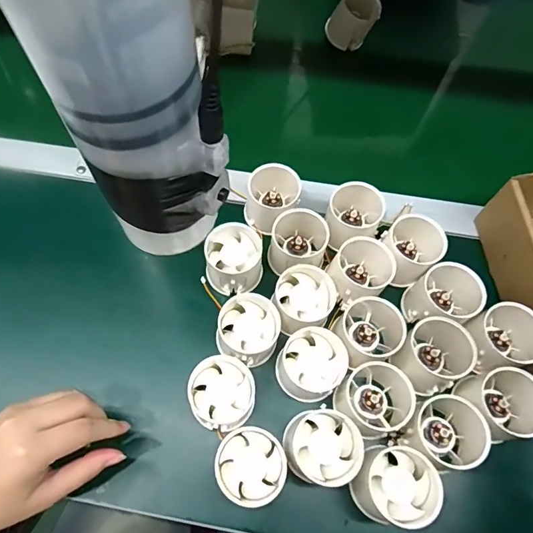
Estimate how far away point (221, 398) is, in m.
0.340
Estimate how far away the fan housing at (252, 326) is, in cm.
37.7
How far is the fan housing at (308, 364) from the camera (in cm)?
36.8
